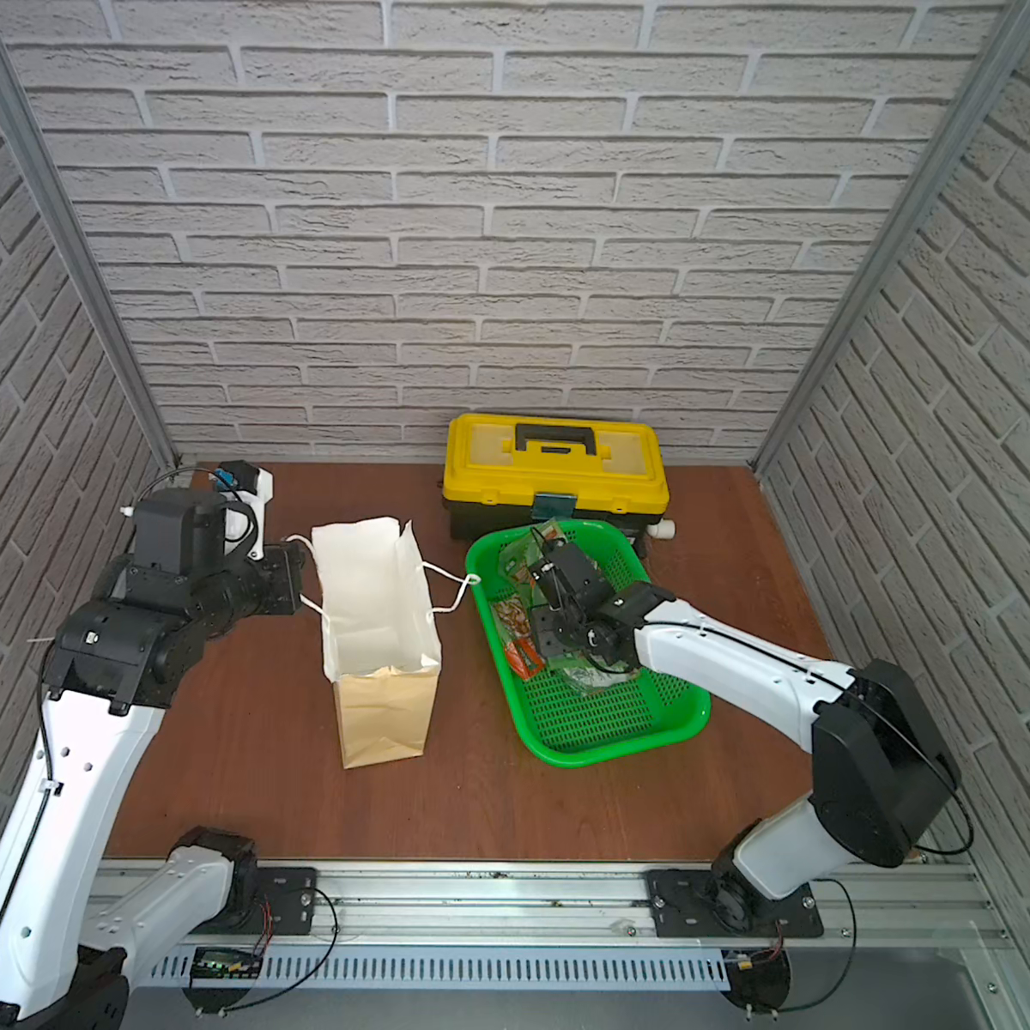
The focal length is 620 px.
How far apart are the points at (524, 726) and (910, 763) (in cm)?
42.4
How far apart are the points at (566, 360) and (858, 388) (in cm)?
46.5
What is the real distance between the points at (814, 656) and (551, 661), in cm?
42.5
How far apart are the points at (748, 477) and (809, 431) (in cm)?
15.4
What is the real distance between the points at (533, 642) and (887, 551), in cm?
57.2
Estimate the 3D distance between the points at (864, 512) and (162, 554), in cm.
101.8
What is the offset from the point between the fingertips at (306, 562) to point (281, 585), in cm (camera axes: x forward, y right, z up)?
-10.4, -0.2, -1.5
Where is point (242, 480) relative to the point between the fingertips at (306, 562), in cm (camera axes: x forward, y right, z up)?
-10.6, -3.8, 8.3
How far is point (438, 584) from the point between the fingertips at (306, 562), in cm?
15.9
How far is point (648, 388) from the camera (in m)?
1.139
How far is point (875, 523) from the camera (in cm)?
95.2
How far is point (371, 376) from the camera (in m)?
1.119
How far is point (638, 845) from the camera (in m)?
0.800
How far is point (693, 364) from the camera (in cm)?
109.9
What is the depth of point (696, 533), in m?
1.107
